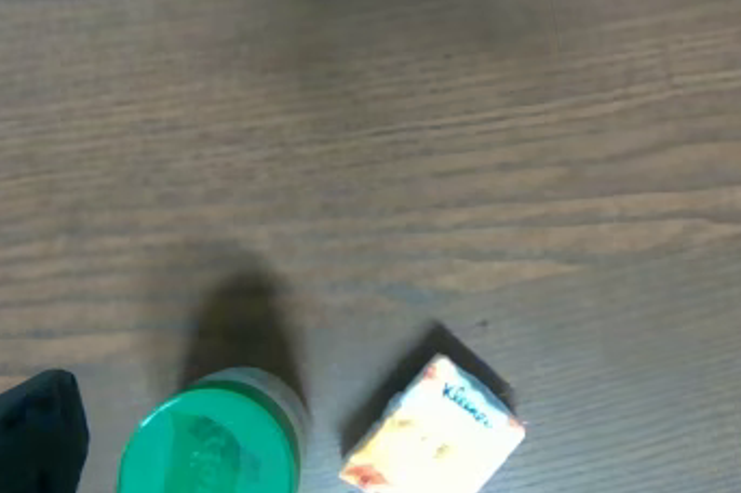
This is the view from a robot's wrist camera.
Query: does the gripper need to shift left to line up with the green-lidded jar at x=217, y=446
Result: Yes
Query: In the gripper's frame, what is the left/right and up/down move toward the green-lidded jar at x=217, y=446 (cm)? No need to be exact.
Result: left by 7, down by 14
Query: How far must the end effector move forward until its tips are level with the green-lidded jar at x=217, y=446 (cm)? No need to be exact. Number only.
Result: 12
